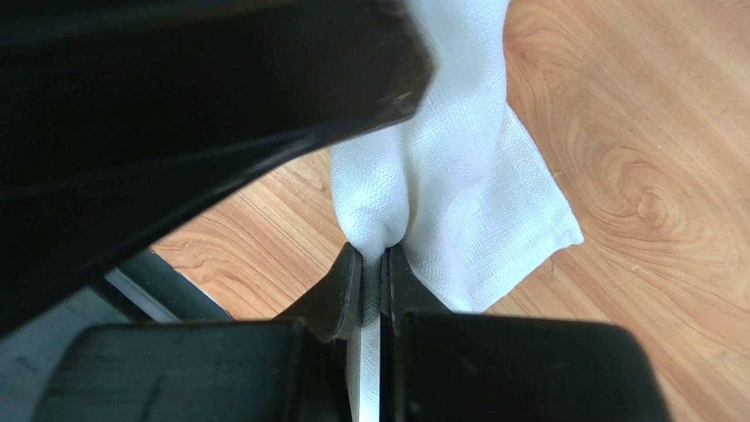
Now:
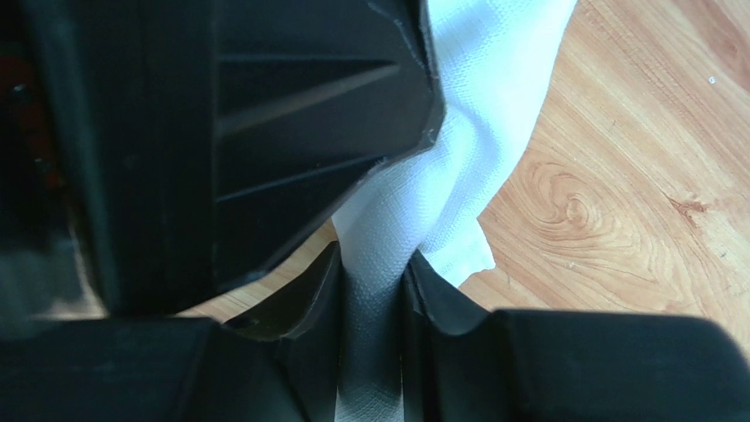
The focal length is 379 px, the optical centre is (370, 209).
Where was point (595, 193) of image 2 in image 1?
[681, 191]
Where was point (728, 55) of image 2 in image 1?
out of view
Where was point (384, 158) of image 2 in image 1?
moved
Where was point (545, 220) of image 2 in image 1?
[609, 211]
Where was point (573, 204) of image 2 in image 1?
[648, 199]
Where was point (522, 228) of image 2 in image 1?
[578, 215]
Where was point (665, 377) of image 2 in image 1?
on the gripper
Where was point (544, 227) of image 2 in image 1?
[606, 218]
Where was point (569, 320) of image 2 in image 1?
on the gripper
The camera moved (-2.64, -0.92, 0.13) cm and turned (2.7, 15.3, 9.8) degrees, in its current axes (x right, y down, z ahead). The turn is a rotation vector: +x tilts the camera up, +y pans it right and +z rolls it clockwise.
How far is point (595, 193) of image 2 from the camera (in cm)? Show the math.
Match in image 1: (681, 191)
Lens distortion: small
Corrected for the turn = (681, 191) rotated by (-2.7, -15.3, -9.8) degrees = (534, 174)
Shift in x = 534 - 595 = -61 px
Pixels from centre = 534 - 370 = 164 px
Depth = (focal length · move right - pixels from centre · move ahead) / shift = (379 · (-2.64) - 164 · 0.13) / (-61) = (-1000.56 - 21.32) / (-61) = -1021.88 / (-61) = 16.8 cm
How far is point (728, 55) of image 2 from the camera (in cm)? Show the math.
Match in image 1: out of view, so can't triangulate
Depth by eye ≈ 17.0 cm
